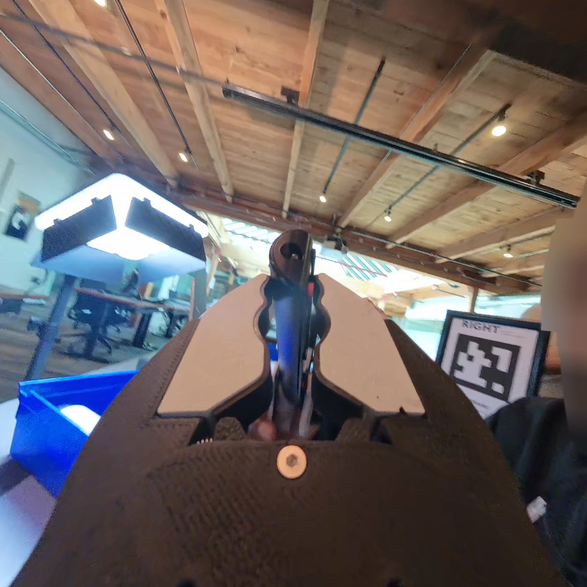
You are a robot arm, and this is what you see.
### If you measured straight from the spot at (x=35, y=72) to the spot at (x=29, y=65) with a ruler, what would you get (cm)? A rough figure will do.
9 centimeters

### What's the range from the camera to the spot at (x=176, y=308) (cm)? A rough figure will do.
400 centimeters

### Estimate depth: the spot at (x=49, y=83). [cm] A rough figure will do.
344 centimeters

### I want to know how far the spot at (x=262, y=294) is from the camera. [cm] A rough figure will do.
11 centimeters

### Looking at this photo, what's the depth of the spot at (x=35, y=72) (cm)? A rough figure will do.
331 centimeters

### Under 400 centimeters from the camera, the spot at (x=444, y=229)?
No

